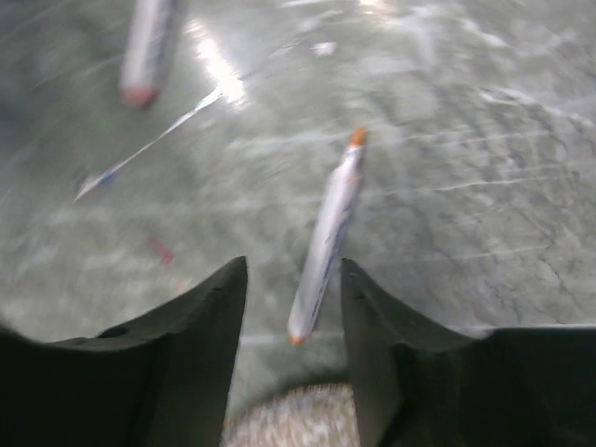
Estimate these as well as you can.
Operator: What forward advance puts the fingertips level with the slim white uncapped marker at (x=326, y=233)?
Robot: 1.1in
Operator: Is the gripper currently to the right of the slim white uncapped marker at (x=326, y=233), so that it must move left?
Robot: no
